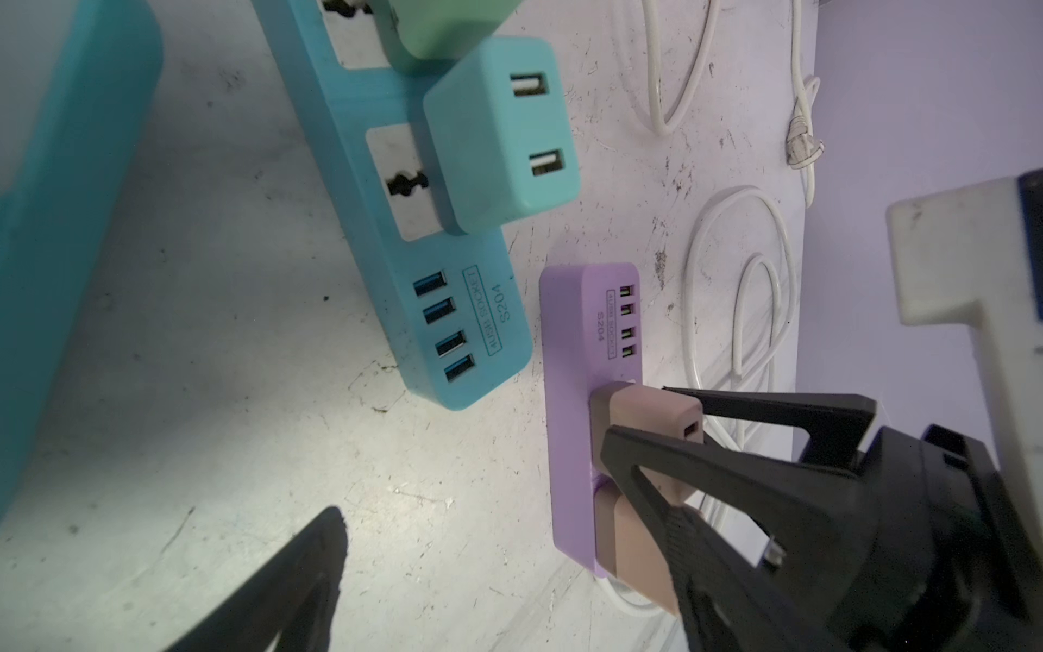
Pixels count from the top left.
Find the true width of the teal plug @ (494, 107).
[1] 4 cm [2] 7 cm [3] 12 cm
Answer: [1] 4 cm
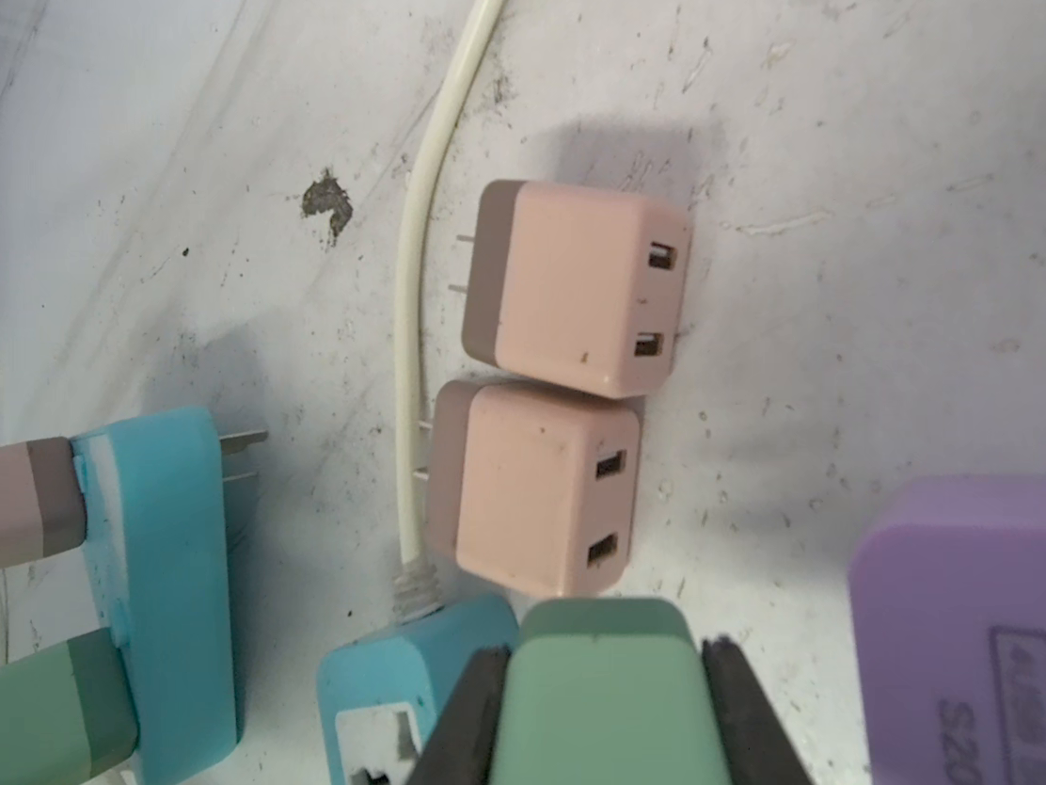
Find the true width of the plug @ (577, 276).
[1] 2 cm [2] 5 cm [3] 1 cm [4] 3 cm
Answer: [2] 5 cm
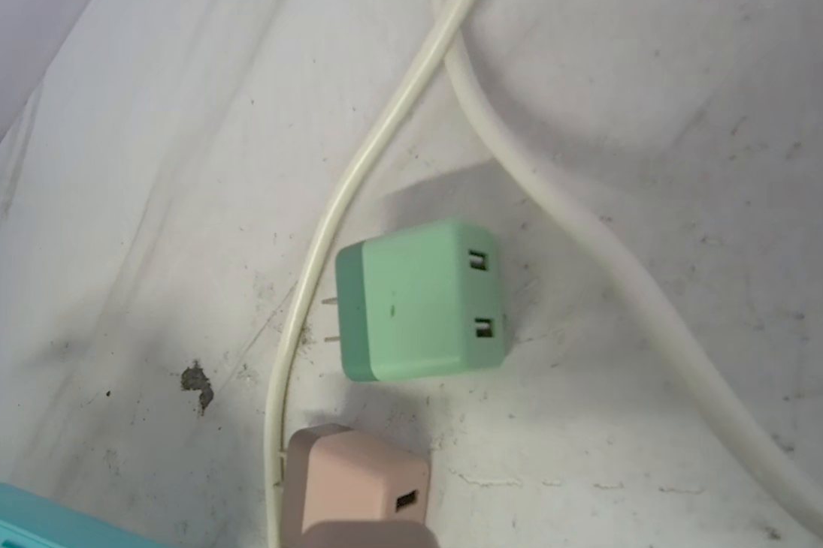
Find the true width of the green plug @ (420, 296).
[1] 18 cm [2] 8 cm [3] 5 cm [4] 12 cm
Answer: [3] 5 cm
